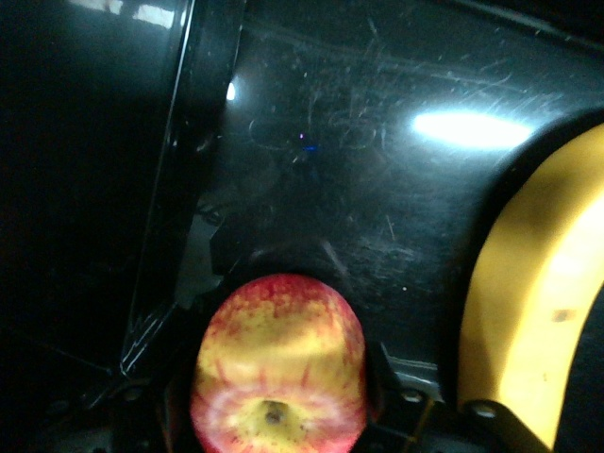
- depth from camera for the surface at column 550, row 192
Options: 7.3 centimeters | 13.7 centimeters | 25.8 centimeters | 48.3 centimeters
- 13.7 centimeters
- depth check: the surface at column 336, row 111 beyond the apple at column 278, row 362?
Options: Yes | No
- Yes
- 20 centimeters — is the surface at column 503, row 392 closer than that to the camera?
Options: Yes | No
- Yes
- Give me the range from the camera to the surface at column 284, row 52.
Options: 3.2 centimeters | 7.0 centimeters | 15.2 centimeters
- 15.2 centimeters
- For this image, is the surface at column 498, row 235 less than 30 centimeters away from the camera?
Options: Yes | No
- Yes
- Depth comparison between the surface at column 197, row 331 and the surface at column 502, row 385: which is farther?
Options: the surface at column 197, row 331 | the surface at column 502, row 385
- the surface at column 197, row 331
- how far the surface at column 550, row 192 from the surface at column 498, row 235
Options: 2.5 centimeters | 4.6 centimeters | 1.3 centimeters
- 2.5 centimeters
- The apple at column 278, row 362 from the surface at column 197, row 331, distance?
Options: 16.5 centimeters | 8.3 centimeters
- 8.3 centimeters
